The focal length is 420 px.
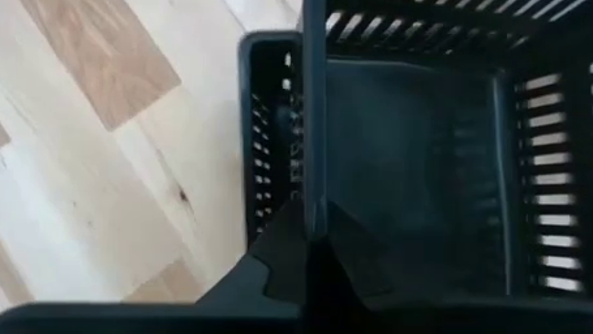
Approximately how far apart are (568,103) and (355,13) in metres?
0.10

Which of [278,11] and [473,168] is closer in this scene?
[473,168]

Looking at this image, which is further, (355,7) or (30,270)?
(30,270)

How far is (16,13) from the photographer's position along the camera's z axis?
21.8 cm

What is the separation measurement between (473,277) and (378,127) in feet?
0.25

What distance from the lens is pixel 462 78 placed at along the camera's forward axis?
0.630ft

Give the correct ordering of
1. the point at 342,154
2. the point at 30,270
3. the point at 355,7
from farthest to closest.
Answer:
the point at 30,270, the point at 342,154, the point at 355,7

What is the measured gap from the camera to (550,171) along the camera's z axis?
183 mm

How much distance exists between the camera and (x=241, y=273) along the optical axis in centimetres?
6.7

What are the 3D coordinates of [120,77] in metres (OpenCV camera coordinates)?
(-0.097, -0.049, 0.221)

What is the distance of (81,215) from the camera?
0.695 ft

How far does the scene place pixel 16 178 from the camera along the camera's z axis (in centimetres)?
21.0

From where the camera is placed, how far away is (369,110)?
17.9 cm

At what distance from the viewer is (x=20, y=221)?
208mm

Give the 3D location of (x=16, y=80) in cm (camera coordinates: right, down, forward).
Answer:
(-15.4, -4.8, 21.5)

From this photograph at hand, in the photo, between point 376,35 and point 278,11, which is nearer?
point 376,35

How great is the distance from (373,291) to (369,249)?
15 millimetres

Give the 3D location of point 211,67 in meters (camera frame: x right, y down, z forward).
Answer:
(-0.047, -0.055, 0.226)

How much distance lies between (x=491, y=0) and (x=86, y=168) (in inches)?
7.88

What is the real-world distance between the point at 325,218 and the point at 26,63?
8.29 inches

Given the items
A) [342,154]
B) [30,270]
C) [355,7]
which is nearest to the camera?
[355,7]

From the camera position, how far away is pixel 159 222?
215mm

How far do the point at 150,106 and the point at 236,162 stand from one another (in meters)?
0.06
